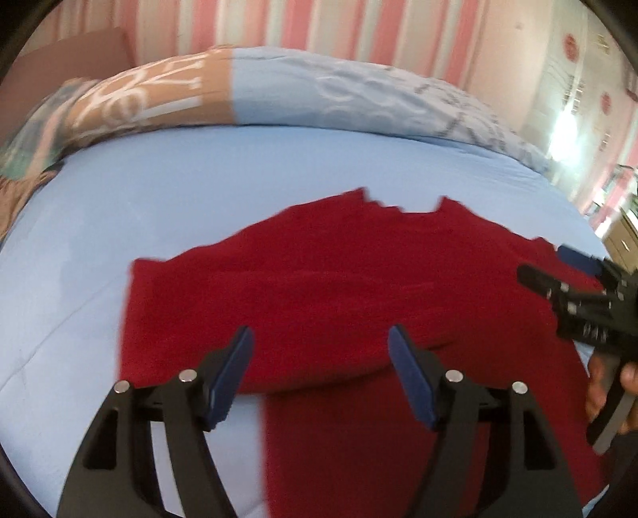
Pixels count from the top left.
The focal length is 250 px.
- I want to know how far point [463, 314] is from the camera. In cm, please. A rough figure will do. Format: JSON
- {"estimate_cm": 20}
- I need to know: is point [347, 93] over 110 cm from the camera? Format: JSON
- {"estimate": false}
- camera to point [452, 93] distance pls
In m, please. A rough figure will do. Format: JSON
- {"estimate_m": 0.65}
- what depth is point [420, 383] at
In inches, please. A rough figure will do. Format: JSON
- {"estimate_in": 3}
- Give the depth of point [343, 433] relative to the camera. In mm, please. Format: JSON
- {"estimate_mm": 132}
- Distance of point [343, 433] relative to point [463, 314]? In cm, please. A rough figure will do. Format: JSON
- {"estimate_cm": 15}
